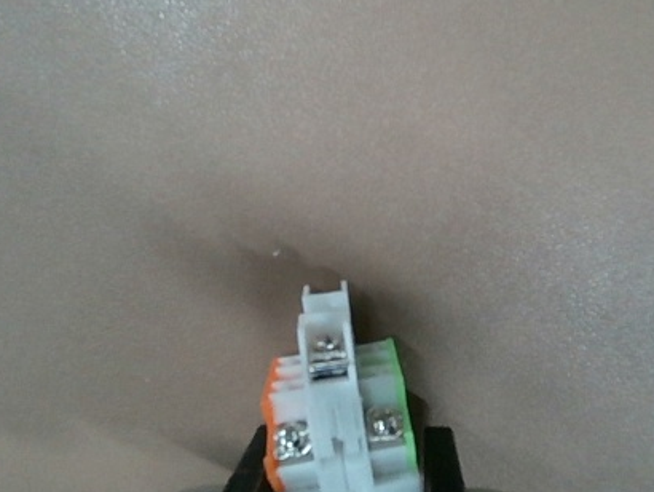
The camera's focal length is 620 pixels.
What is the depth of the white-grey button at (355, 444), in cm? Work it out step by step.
Physical size ≈ 3.1 cm
Endpoints: (266, 463), (414, 433)
Size in pixels = √((414 − 266)² + (463 − 433)²) = 151 px
Distance = focal length × physical size ÷ size in pixels = 620 × 3.1 ÷ 151 = 12.7 cm
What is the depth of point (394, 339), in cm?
15.8
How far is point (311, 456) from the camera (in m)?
0.13
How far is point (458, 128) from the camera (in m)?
0.15
